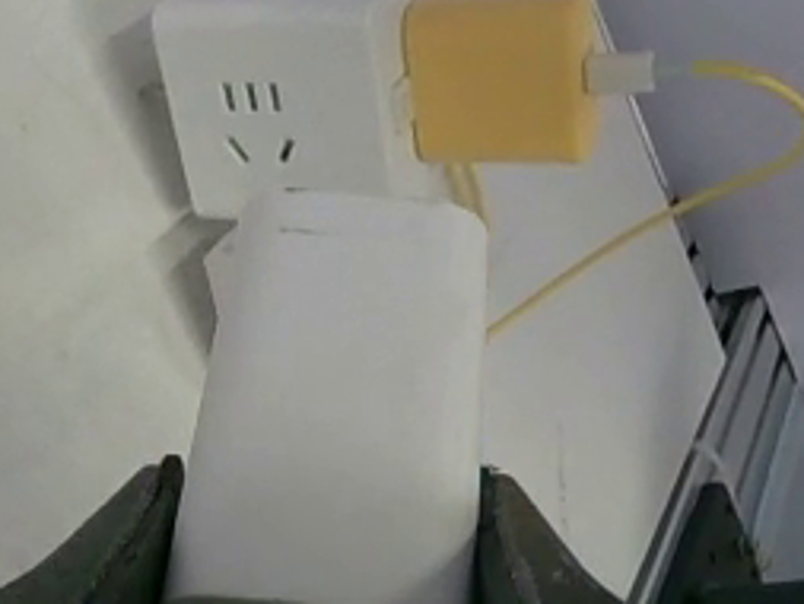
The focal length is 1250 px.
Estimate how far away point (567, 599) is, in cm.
10.2
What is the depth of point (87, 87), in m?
0.325
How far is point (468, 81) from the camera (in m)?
0.306
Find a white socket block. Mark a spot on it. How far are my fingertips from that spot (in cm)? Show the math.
Where the fingertips would meet: pixel (333, 496), depth ≈ 14.9 cm
White socket block: pixel (319, 564), depth ≈ 12.0 cm
Forward = object depth - fingertip depth = 12.0 - 14.9 = -2.9 cm
Right of the fingertips ≈ 0.0 cm
Down from the fingertips ≈ 0.3 cm
Total distance = sqrt(forward^2 + right^2 + down^2) = sqrt((-2.9)^2 + 0.0^2 + 0.3^2) = 2.9 cm
